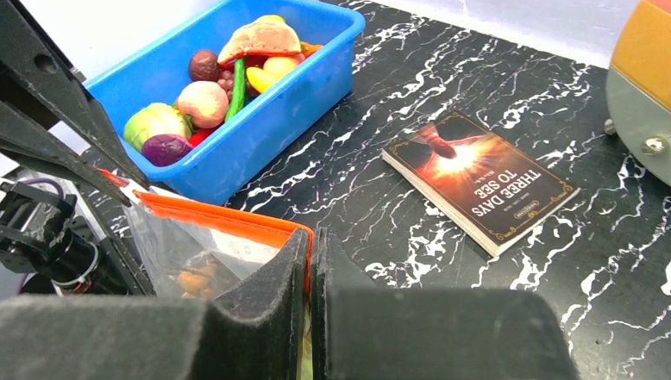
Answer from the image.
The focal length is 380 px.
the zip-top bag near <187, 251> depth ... 0.204 m
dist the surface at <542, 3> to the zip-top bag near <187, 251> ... 0.680 m
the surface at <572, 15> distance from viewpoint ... 0.591 m
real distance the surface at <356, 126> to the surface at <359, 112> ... 0.034 m
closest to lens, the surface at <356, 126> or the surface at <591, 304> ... The surface at <591, 304>
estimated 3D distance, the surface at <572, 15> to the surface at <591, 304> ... 0.464 m
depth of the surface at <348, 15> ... 0.566 m
